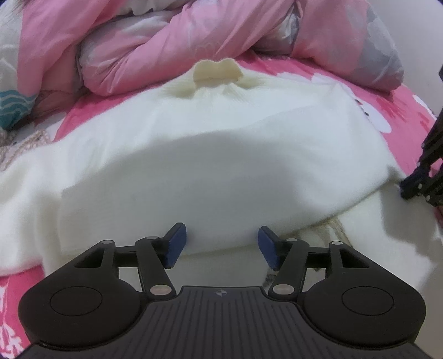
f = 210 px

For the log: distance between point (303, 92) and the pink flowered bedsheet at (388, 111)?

Roughly 26.8 centimetres

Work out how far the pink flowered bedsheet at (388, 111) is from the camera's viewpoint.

Roughly 36.9 centimetres

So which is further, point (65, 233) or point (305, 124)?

Point (305, 124)

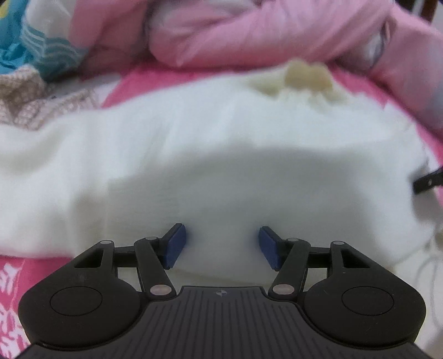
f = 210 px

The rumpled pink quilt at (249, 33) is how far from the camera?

Roughly 26.4 centimetres

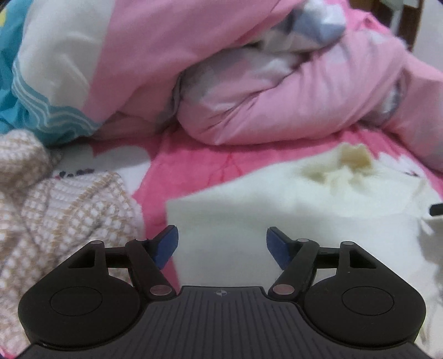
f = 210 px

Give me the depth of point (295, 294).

Roughly 6.2 centimetres

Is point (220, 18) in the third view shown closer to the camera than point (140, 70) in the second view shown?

Yes

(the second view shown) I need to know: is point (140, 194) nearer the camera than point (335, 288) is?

No

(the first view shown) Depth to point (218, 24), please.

Roughly 30.4 centimetres

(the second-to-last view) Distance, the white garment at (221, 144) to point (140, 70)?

Roughly 24.3 centimetres

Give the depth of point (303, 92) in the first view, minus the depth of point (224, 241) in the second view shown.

16.6 centimetres

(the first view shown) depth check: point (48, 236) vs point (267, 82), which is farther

Point (267, 82)

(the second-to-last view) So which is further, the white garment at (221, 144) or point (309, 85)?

Point (309, 85)

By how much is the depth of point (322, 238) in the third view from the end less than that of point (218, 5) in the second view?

5.7 centimetres

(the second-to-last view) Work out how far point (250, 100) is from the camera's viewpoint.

Roughly 25.4 centimetres

